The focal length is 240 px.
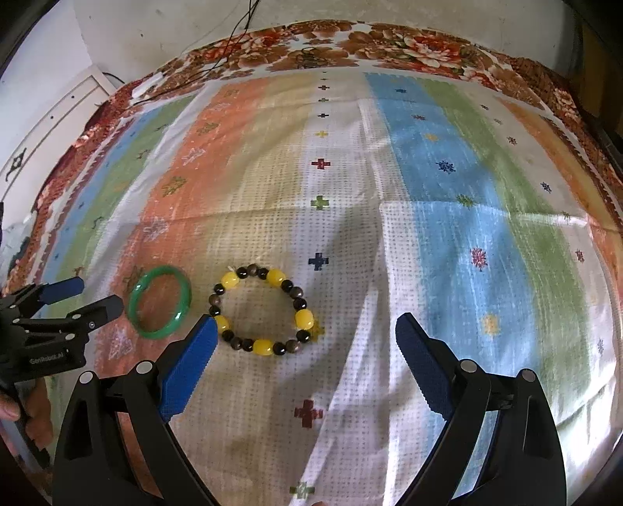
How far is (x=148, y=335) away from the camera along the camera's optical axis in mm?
169

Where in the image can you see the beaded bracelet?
[303, 318]

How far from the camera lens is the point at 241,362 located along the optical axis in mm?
155

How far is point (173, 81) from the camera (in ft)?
1.75

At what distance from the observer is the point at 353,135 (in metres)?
0.27

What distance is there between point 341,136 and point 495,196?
19.5cm

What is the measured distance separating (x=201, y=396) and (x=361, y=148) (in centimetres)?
28.8

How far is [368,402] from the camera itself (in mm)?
132

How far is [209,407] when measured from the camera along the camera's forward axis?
5.45 inches

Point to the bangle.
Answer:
[134, 308]

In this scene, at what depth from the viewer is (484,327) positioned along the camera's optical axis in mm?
144

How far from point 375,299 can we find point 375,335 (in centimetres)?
2.7

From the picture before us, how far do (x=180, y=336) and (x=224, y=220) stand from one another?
0.380 ft

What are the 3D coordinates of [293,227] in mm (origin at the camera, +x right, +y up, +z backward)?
(-15, 23, -205)

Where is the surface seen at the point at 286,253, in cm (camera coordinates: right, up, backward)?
(-2.0, 0.1, -19.4)

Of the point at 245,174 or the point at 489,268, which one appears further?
the point at 245,174

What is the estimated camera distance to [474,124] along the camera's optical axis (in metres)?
0.28

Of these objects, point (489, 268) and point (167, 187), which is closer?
point (489, 268)
